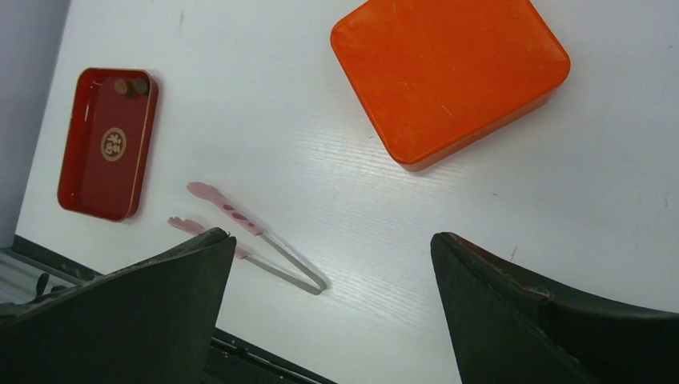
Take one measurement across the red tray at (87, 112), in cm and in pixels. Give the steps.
Real size ≈ 24.6 cm
Edge pixels: (94, 216), (121, 69)
Size in the image = √((121 − 94)² + (216 − 69)²) = 149 px
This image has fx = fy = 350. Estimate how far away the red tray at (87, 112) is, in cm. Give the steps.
Depth = focal length × real size ÷ size in the image = 350 × 24.6 ÷ 149 = 57.8 cm
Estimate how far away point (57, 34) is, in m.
0.67
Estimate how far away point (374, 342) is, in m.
0.41
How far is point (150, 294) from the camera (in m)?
0.08
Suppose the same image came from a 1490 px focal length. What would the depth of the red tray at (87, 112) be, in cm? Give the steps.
Depth = focal length × real size ÷ size in the image = 1490 × 24.6 ÷ 149 = 246.0 cm
